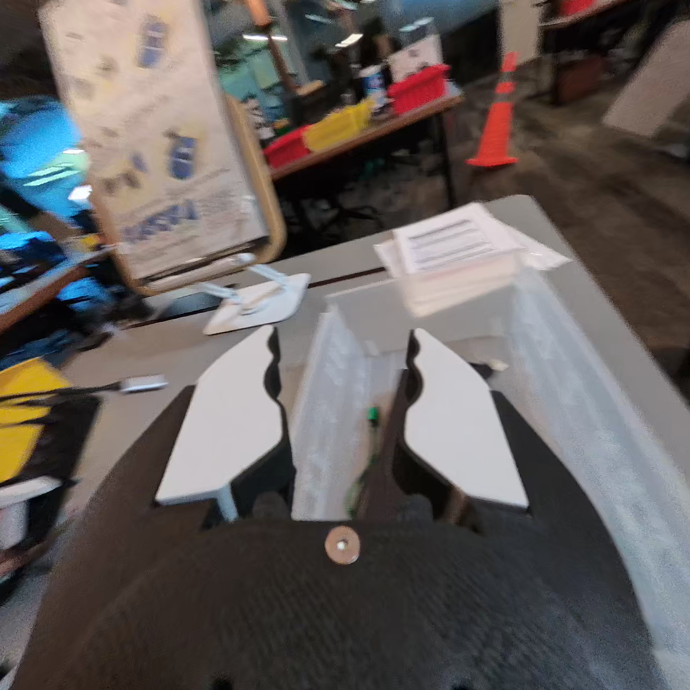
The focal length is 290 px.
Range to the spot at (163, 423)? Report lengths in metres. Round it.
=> The depth is 0.08 metres.
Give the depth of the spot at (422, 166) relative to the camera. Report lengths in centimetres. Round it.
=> It's 330 centimetres away.
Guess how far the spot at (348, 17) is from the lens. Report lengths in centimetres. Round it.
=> 456 centimetres or so.
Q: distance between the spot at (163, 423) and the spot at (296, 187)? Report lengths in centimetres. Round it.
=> They're about 226 centimetres apart.
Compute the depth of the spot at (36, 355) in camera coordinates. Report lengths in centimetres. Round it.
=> Maybe 94 centimetres.
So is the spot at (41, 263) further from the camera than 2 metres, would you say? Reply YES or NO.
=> YES
